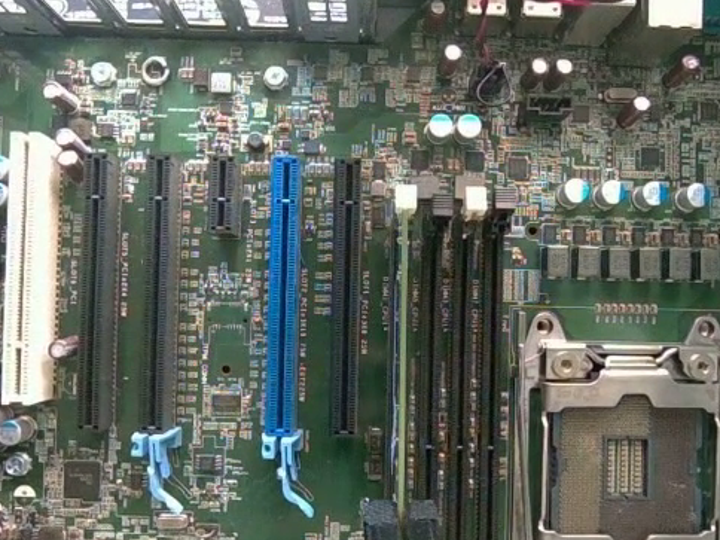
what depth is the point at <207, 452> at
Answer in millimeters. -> The depth is 194 mm.
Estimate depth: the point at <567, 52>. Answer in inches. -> The camera is 8.0 in from the point at <567, 52>.
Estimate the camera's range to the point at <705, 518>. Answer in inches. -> I'd say 7.5 in.
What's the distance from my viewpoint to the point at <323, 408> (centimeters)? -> 19.5 cm from the camera.
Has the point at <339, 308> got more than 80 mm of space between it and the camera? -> Yep.
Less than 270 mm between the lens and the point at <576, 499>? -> Yep.
